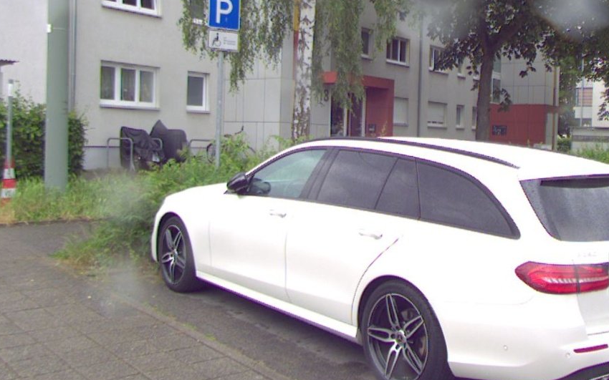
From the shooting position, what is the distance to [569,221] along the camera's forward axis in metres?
3.75

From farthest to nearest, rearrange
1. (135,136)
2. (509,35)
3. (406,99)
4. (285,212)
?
(406,99) > (509,35) > (135,136) > (285,212)

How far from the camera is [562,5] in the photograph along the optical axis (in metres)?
25.1

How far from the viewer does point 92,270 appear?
22.9 ft

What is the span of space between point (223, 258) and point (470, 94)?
33.4 meters

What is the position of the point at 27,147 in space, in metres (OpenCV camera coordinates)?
(-5.11, -0.78, 13.57)

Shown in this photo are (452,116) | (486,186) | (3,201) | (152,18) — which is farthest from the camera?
(452,116)

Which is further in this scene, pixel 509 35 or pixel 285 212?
pixel 509 35

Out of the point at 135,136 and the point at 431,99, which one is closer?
the point at 135,136

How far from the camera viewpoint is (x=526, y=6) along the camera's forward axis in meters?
24.0

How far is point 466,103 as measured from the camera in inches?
1462

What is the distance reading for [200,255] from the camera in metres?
6.22

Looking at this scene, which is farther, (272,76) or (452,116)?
(452,116)

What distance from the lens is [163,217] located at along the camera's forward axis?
6.81 meters

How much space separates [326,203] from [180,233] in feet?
6.91

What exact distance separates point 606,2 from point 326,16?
496 inches

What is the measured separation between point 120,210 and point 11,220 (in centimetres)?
281

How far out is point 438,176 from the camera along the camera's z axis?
4320 mm

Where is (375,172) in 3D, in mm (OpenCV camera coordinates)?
(479, -114, 4751)

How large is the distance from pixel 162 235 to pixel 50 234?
8.69ft

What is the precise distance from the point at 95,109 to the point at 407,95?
16.6 meters

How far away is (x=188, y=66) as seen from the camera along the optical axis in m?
21.9

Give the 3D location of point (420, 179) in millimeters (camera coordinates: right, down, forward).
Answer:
(729, -63, 4431)
